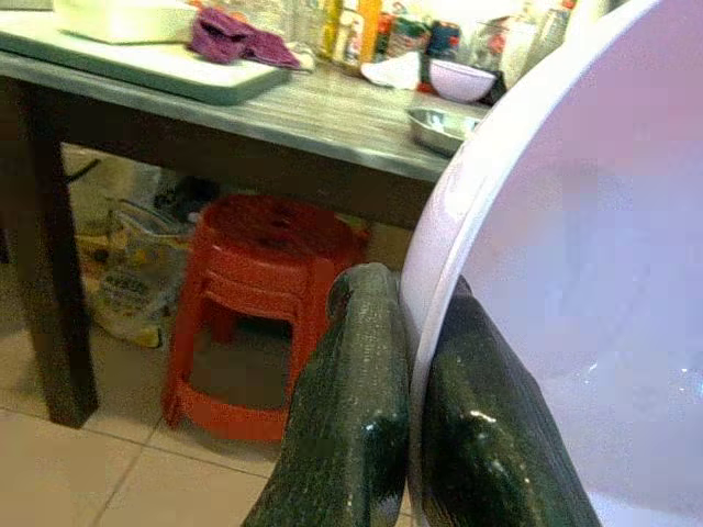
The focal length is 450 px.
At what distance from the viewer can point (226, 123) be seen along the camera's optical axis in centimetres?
49.6

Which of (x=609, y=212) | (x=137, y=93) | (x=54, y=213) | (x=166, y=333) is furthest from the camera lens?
(x=166, y=333)

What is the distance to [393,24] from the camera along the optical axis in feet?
3.047

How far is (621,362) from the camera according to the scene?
14.1 cm

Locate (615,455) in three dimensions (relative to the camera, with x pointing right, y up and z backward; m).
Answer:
(0.083, -0.062, -0.140)

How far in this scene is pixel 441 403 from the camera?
6.0cm

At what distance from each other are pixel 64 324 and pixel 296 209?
18.45 inches

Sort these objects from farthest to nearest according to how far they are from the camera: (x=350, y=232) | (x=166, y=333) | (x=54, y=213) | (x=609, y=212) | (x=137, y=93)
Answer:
(x=166, y=333) > (x=350, y=232) > (x=54, y=213) > (x=137, y=93) > (x=609, y=212)

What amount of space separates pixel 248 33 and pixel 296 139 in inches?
12.04

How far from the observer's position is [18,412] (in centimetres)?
91.4

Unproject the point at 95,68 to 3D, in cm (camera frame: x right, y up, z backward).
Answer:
(-30.1, 22.0, -51.5)

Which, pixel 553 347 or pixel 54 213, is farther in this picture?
pixel 54 213

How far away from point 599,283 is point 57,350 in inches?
36.52

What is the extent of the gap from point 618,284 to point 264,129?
42.8 cm

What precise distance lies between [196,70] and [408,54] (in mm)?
547

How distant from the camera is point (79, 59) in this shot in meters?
0.513

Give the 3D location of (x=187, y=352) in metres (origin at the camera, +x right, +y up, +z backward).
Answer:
(-0.326, -0.187, -0.871)

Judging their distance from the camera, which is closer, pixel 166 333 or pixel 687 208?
pixel 687 208

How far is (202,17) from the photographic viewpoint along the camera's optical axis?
61.1 cm

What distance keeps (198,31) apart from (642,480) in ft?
2.179

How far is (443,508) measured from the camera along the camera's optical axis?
2.43 inches

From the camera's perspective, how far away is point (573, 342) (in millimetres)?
137

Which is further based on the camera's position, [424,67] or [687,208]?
[424,67]
